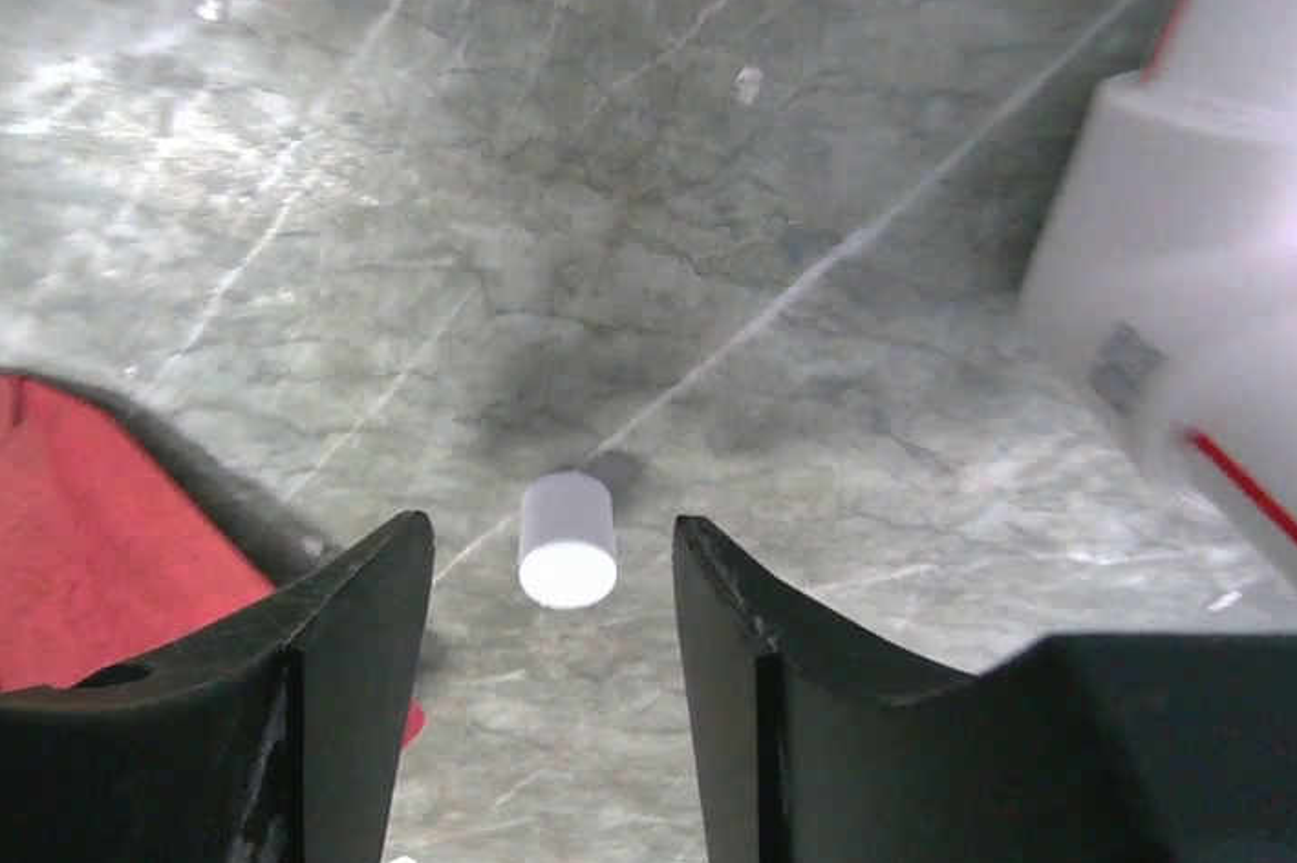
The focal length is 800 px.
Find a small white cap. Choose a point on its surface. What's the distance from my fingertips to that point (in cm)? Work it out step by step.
Where the fingertips would meet: pixel (552, 529), depth ~ 14.9 cm
Small white cap: pixel (568, 534), depth ~ 15.6 cm
Ahead = object depth - fingertip depth = 15.6 - 14.9 = 0.7 cm
Right of the fingertips ~ 0.3 cm
Down from the fingertips ~ 0.2 cm
Total distance = sqrt(ahead**2 + right**2 + down**2) = sqrt(0.7**2 + 0.3**2 + 0.2**2) = 0.8 cm
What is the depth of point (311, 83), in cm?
11.9
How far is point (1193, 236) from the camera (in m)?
0.105
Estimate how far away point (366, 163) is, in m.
0.127
